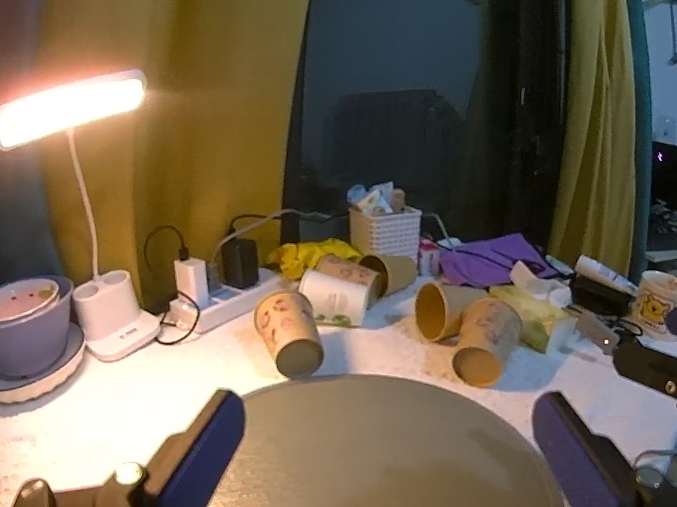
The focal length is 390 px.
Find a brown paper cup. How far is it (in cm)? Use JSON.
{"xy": [284, 317], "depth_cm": 39.7}
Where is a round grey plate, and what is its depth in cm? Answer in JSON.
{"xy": [372, 505], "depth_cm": 24.9}
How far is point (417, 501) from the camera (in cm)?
25.4
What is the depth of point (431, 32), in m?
0.87
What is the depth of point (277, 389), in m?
0.37
